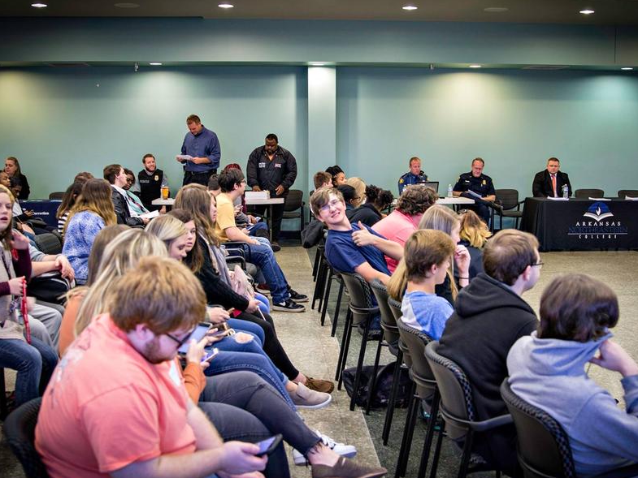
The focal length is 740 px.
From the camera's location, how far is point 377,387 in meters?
4.16

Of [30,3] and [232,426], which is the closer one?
[232,426]

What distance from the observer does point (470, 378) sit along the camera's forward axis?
255cm

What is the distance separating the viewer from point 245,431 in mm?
2510

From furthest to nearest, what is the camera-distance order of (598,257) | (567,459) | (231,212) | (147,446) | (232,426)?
1. (598,257)
2. (231,212)
3. (232,426)
4. (567,459)
5. (147,446)

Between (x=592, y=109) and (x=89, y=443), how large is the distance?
12195 mm

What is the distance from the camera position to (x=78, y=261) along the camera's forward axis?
4791mm

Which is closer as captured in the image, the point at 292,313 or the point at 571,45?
the point at 292,313

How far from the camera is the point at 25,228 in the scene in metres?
5.79

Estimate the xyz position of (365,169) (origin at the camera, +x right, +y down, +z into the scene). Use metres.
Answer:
(0.77, -1.16, 12.19)

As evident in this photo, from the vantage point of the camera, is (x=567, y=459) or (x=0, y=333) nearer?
(x=567, y=459)

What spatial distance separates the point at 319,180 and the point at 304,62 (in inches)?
135

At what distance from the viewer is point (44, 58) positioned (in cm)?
1123

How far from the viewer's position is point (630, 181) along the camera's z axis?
41.5ft

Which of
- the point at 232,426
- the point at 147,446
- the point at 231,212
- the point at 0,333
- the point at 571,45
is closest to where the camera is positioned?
the point at 147,446

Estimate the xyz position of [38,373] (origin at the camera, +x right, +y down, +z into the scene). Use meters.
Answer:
(-1.32, 0.63, 3.50)

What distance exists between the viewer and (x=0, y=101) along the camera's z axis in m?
11.9

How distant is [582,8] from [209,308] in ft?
27.7

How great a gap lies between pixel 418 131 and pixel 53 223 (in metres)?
5.86

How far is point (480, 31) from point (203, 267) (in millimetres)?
8747

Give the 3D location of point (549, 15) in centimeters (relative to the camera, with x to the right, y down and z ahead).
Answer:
(335, -327, 1068)

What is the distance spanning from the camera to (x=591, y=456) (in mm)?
2083

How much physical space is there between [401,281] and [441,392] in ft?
2.63
